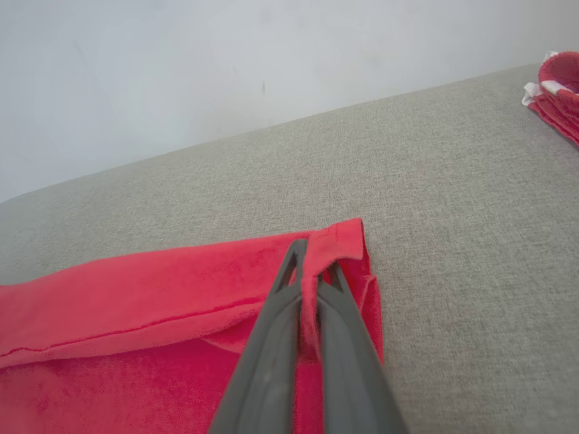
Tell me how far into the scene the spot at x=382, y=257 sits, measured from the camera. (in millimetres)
157mm
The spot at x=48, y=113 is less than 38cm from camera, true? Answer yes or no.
no
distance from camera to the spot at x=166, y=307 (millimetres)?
160mm
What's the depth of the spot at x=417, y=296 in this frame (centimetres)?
13.4cm
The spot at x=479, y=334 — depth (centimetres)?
11.3cm
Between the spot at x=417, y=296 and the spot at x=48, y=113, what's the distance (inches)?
28.7in
